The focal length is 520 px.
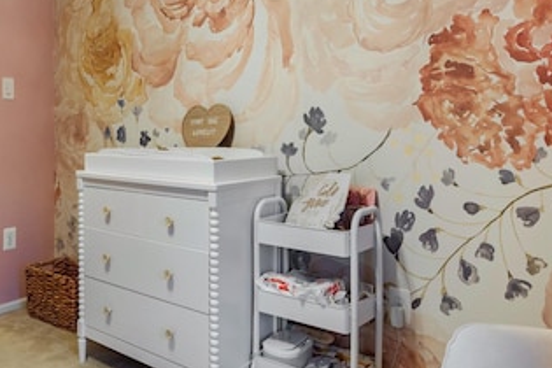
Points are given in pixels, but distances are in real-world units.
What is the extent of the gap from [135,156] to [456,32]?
4.36 ft

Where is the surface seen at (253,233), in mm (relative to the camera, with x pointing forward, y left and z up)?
(2030, 92, -192)

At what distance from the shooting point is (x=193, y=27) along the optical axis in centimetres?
254

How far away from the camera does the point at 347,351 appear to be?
2073 millimetres

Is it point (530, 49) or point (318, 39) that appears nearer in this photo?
point (530, 49)

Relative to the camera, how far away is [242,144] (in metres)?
2.40

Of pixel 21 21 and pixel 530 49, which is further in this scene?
pixel 21 21

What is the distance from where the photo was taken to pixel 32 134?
312 centimetres

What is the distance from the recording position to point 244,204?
2.00 metres

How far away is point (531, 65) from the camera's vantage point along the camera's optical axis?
1.69m

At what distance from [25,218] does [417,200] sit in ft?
7.78

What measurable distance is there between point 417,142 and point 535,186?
407 mm

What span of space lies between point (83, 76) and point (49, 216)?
923mm

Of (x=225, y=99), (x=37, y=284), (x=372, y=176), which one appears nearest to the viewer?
(x=372, y=176)

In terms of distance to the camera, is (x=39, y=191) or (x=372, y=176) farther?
(x=39, y=191)

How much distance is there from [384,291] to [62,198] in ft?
7.08

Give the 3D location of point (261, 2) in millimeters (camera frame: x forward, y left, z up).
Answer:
(2271, 66, 801)

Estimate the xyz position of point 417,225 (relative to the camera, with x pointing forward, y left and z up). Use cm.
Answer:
(194, -51, -15)

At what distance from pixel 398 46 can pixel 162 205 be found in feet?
3.55

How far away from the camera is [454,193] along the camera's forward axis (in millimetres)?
1855

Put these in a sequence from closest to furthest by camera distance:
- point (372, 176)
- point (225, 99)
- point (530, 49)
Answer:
point (530, 49), point (372, 176), point (225, 99)

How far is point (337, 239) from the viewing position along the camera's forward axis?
177cm

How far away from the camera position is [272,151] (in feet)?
7.52
